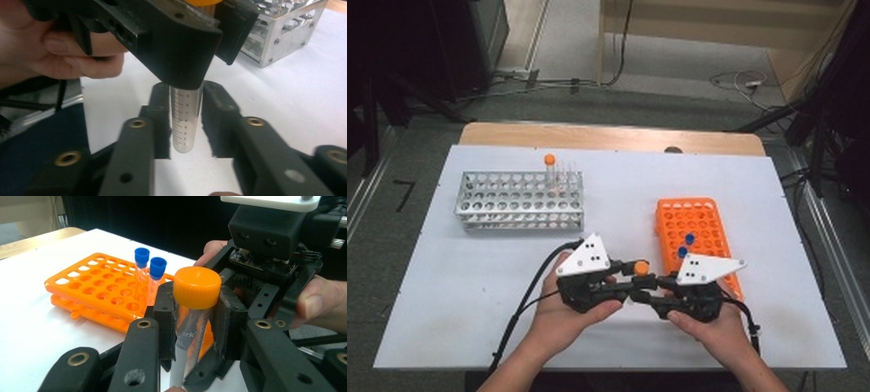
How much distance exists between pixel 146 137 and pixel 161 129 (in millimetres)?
14

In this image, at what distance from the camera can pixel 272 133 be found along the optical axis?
0.211 feet

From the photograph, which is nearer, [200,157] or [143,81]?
[200,157]

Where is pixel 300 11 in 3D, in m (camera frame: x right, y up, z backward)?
(0.165, 0.113, -0.229)

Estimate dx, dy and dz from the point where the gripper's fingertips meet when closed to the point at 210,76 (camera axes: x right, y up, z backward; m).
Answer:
(0.048, 0.039, -0.159)

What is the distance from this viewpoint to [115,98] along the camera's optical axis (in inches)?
10.63

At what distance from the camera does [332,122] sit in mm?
193

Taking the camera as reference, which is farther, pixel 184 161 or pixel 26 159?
pixel 26 159

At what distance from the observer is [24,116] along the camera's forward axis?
119.2 centimetres

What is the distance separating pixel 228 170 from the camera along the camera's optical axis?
176 mm

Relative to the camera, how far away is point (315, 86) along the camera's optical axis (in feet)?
0.751

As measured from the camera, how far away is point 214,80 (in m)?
0.263

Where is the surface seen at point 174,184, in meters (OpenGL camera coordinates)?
(0.002, -0.085, -0.175)

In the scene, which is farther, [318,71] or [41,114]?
[41,114]

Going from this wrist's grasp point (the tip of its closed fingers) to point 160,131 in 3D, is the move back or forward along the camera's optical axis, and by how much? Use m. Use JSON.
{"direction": "back", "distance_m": 0.037}

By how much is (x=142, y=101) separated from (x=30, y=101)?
137.3cm

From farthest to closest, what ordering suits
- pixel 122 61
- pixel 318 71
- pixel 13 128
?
1. pixel 13 128
2. pixel 318 71
3. pixel 122 61

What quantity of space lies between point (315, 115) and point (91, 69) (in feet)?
0.786

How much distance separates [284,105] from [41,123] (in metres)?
0.375

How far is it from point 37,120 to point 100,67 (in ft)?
4.313

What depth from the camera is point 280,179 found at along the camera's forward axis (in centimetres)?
4.5

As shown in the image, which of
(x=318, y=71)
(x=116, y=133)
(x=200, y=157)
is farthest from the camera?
(x=318, y=71)

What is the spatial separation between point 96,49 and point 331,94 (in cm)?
26.7

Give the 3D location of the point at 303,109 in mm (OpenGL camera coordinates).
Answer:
(155, -13, -210)

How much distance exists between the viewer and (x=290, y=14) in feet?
0.729

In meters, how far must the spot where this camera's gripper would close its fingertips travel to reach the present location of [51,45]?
0.104

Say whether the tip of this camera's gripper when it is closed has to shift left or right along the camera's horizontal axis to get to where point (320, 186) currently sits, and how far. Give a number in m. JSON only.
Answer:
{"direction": "right", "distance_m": 0.027}
